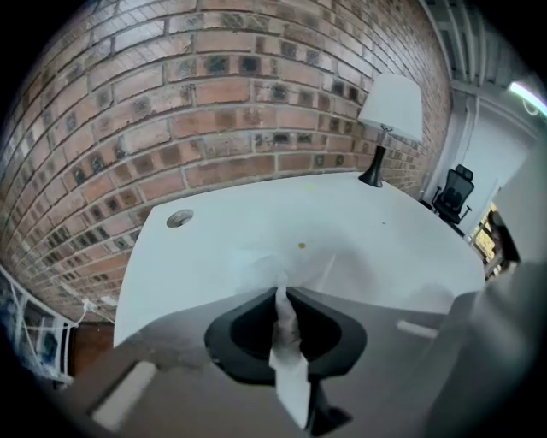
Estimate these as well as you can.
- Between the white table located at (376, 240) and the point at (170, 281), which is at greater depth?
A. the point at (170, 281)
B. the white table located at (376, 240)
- B
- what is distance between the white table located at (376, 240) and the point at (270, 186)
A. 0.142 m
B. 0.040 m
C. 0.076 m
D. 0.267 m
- D
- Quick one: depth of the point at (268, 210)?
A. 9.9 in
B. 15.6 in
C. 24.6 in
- A
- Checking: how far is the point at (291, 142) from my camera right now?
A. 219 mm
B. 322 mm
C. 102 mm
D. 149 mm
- B
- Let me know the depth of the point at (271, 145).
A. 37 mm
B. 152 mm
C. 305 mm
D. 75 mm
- C
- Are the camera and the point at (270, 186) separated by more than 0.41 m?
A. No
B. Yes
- A
